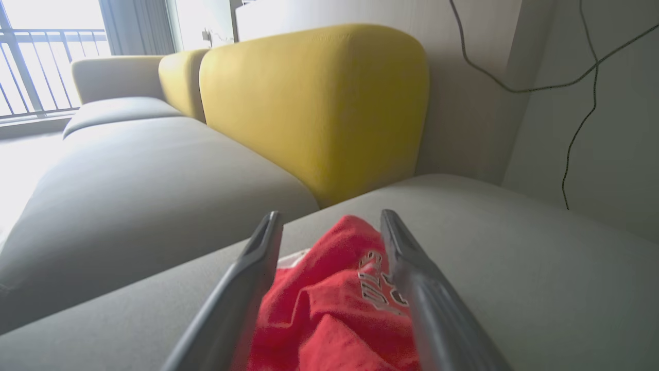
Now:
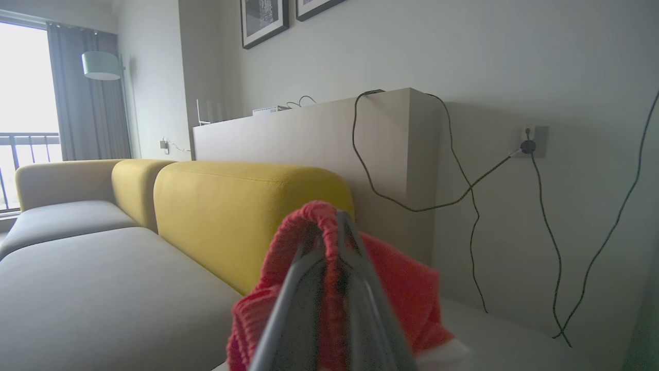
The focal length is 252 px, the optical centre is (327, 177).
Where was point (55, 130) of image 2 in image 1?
[101, 26]
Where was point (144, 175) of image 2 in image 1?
[189, 63]
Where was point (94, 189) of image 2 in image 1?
[143, 86]
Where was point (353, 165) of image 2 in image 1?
[436, 30]
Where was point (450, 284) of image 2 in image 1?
[530, 190]
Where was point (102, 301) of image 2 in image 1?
[155, 167]
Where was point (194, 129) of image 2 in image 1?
[237, 10]
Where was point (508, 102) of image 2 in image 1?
out of view
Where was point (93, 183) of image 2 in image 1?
[142, 79]
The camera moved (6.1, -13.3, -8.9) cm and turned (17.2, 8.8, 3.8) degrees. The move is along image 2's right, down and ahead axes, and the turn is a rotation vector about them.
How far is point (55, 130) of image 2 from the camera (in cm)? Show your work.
Match in image 1: (101, 26)
Lens distortion: too large to triangulate
Depth ≈ 214.7 cm
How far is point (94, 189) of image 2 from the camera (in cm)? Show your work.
Match in image 1: (143, 86)
Lens distortion: too large to triangulate
Depth ≈ 178.2 cm
